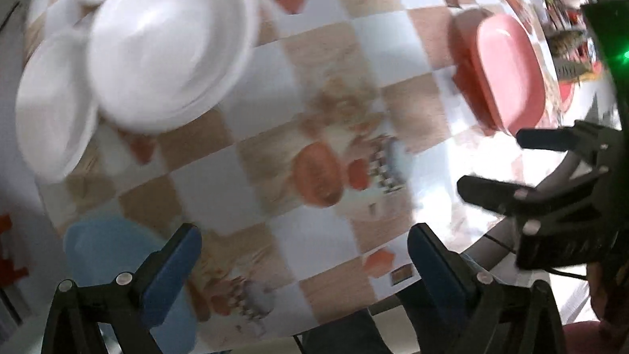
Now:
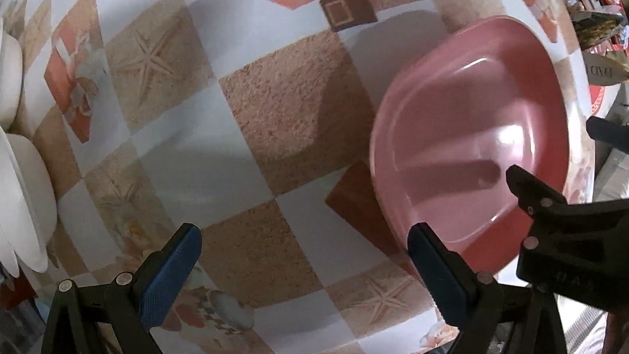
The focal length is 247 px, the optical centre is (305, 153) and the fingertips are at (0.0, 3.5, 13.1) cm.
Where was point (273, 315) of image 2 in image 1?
[425, 160]
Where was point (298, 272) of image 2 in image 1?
[441, 121]
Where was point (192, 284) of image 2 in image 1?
[374, 132]
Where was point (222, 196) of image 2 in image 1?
[408, 64]
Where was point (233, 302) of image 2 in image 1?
[402, 149]
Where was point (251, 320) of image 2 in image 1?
[410, 170]
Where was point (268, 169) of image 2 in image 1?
[429, 56]
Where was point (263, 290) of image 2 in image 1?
[422, 135]
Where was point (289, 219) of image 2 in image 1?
[438, 85]
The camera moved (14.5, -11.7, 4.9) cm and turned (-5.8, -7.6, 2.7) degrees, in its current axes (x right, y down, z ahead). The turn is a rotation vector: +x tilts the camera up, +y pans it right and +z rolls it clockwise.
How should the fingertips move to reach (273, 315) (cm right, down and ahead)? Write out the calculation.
Same point in image 1: (425, 160)
Lens distortion: too large to triangulate
Depth ≈ 12.8 cm
Right of the camera ≈ -2.0 cm
Down from the camera ≈ 10.0 cm
From the fingertips = (right, down, depth) - fingertips = (-2.0, 10.0, 12.8) - (0.0, 3.5, 13.1) = (-2.0, 6.5, -0.3) cm
Would closing now pinch that exact spot? no
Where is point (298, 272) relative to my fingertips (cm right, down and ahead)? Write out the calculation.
Same point in image 1: (441, 121)
Lens distortion: too large to triangulate
Depth ≈ 12.2 cm
Right of the camera ≈ -0.4 cm
Down from the camera ≈ 6.4 cm
From the fingertips = (right, down, depth) - fingertips = (-0.4, 6.4, 12.2) - (0.0, 3.5, 13.1) = (-0.4, 2.9, -0.9) cm
Would closing now pinch that exact spot? no
